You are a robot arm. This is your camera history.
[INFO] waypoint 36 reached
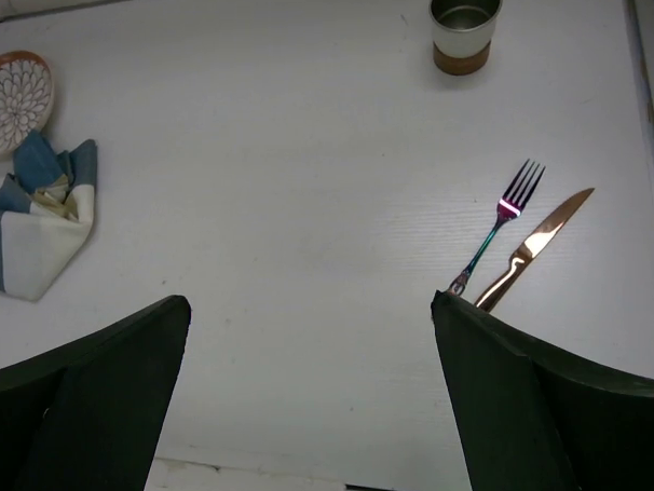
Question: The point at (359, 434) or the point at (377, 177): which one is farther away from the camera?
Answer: the point at (377, 177)

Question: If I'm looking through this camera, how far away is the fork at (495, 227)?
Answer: approx. 47.0 cm

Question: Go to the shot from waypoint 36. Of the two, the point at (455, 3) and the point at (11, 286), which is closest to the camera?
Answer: the point at (455, 3)

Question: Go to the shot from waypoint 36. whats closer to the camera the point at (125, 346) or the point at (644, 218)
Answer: the point at (125, 346)

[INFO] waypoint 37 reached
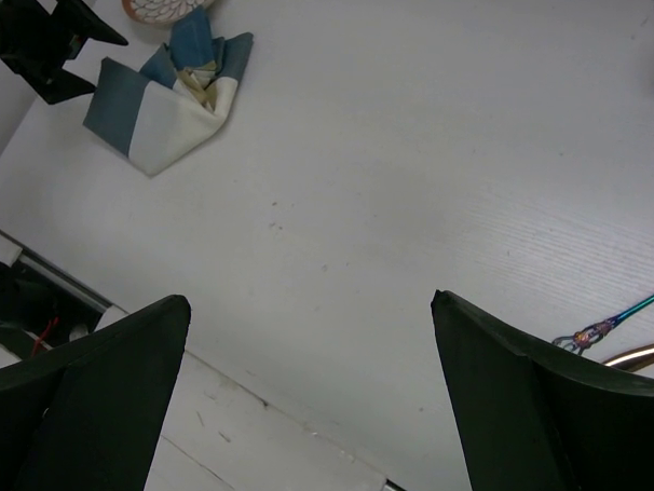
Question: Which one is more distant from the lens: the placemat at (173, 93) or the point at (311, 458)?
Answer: the placemat at (173, 93)

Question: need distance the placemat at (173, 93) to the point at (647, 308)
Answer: approx. 59.0 cm

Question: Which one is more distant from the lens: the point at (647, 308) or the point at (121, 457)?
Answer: the point at (647, 308)

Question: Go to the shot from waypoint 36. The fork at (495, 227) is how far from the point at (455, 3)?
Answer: approx. 26.5 cm

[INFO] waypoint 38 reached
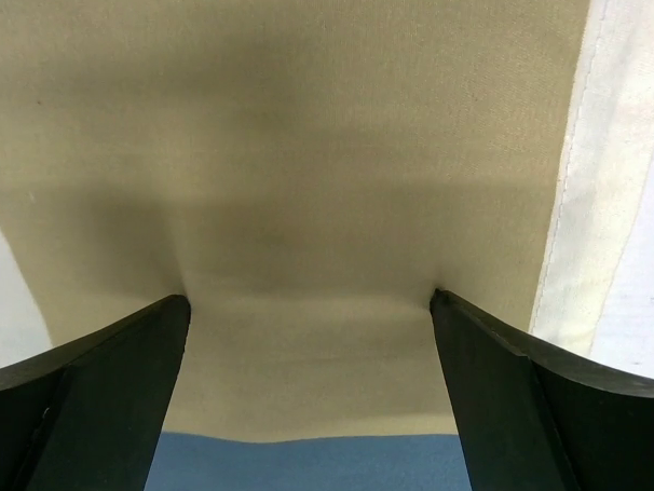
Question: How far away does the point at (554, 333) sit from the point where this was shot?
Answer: approx. 15.9 cm

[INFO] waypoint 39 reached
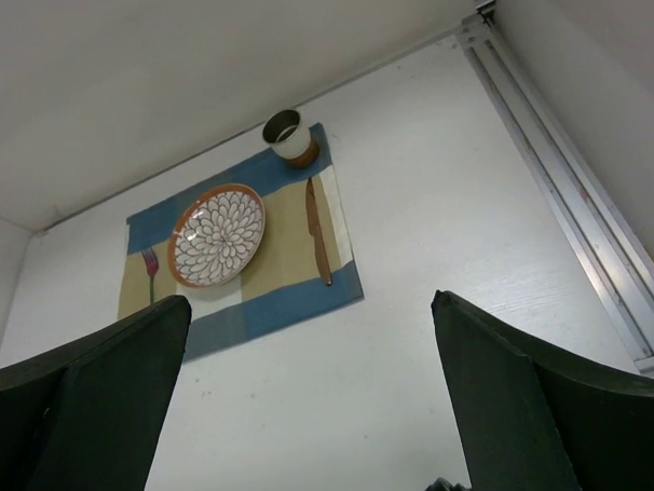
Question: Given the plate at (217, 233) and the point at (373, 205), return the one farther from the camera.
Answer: the plate at (217, 233)

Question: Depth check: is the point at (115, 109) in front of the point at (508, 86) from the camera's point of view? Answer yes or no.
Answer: no

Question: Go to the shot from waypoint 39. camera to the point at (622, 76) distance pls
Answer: approx. 48.0 cm

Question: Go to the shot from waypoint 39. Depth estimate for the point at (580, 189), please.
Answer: approx. 56.8 cm

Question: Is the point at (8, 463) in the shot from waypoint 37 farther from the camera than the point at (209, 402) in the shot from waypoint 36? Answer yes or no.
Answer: no

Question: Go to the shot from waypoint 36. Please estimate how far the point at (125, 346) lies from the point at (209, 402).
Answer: approx. 43.0 cm

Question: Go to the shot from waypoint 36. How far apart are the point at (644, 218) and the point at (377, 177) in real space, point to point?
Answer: approx. 28.6 cm

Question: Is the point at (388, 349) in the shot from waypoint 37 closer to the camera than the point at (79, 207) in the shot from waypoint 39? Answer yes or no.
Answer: yes

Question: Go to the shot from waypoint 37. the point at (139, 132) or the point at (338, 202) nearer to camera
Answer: the point at (338, 202)

